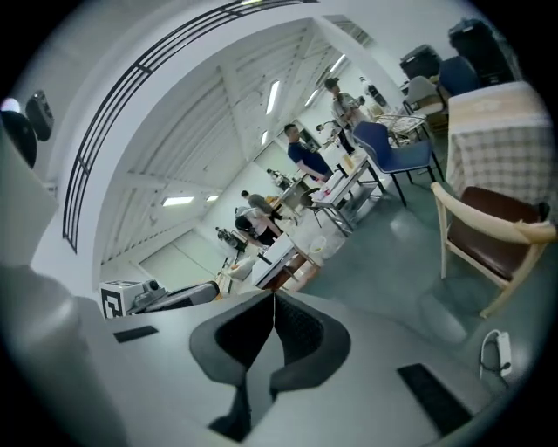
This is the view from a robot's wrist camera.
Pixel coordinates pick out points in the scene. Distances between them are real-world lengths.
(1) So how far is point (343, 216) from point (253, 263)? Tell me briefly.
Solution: They're about 3.03 m apart.
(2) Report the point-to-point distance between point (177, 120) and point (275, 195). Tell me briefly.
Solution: Best guess: 4.32 m.
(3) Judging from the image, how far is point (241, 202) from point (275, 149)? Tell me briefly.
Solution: About 2.61 m.
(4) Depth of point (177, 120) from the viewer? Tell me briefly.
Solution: It's 1.24 m away.
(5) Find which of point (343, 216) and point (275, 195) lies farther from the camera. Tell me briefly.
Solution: Looks like point (275, 195).
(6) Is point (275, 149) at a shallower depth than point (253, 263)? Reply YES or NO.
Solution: NO
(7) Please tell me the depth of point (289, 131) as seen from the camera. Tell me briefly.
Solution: The depth is 1.57 m.
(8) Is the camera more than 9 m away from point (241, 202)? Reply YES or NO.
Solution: NO
